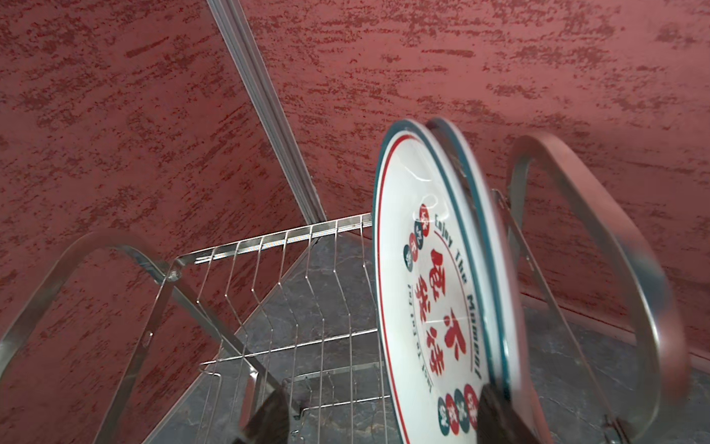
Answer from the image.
- How far is the spot at pixel (482, 45) to the spot at pixel (706, 215) (inches)? No need to be exact.
- 11 inches.
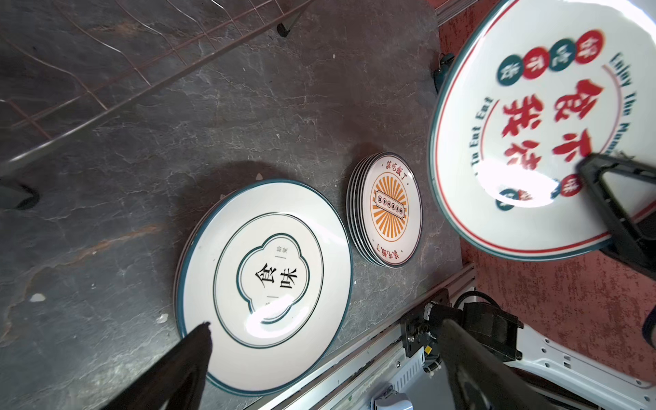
- How far is the spot at pixel (473, 197) to the spot at pixel (255, 65) (inches)? No need to be exact.
- 11 inches.
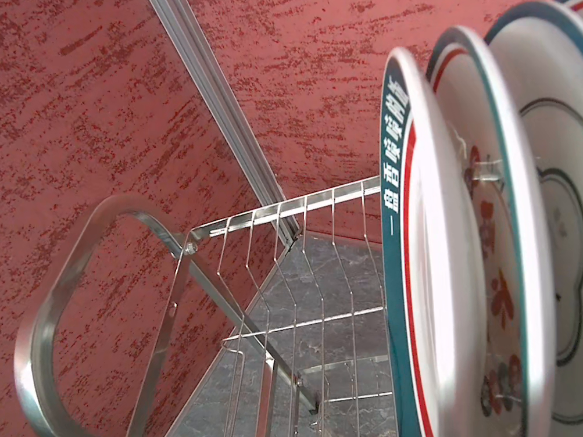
- How far is the spot at pixel (468, 281) to the spot at pixel (74, 342) (inches)? No need to be exact.
- 22 inches.
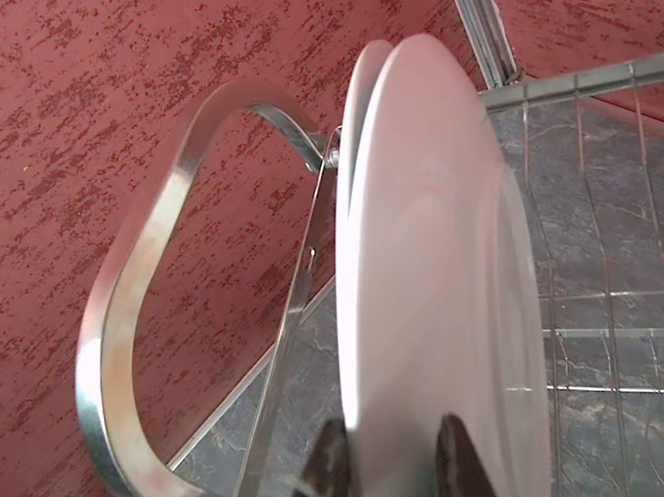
- How far is the spot at pixel (223, 298) to the spot at pixel (41, 412) (inches)? No need to be exact.
- 8 inches.
